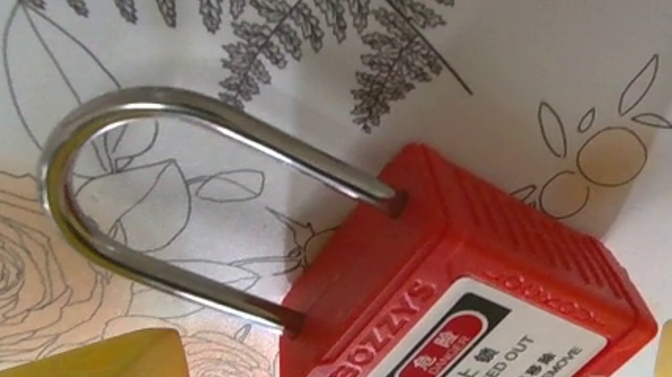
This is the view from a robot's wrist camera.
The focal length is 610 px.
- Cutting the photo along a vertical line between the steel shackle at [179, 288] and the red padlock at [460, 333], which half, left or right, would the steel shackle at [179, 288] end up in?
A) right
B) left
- B
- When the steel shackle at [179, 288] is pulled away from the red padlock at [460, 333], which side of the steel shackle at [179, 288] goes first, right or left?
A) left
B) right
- A
